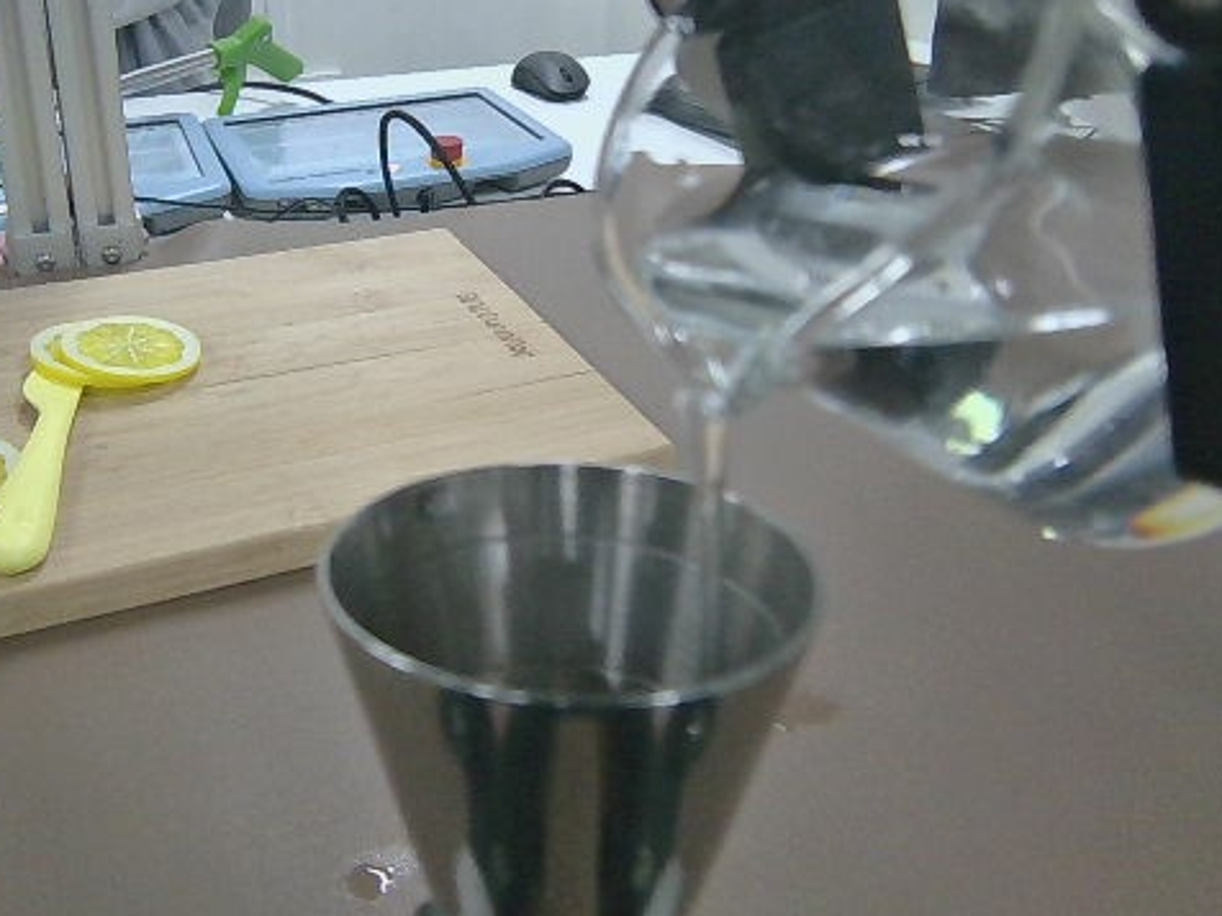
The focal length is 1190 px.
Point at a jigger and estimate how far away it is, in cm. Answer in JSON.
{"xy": [573, 642], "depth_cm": 13.7}
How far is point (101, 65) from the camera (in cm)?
58.5
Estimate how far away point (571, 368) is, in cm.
50.7
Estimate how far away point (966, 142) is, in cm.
12.8
